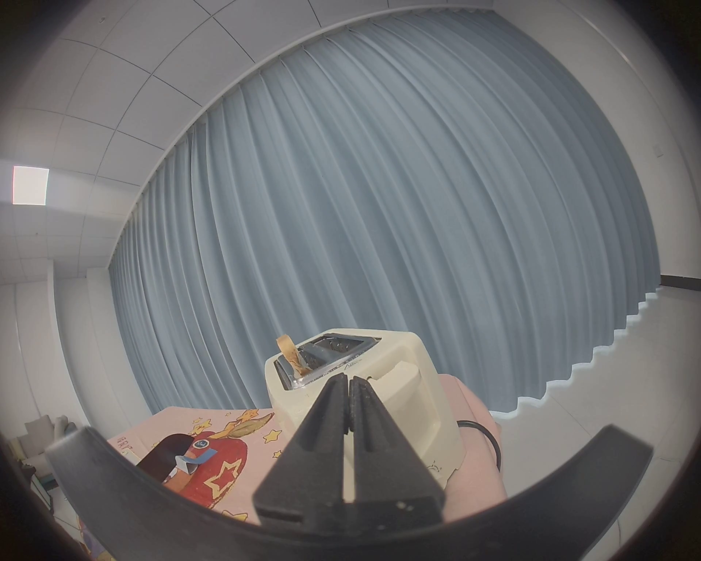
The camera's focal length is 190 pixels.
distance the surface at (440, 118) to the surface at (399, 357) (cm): 104.1
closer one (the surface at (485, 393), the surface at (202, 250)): surface at (485, 393)
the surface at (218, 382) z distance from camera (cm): 107.6
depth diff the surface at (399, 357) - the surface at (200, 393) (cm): -103.5
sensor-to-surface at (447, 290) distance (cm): 72.9
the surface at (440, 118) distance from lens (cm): 66.2
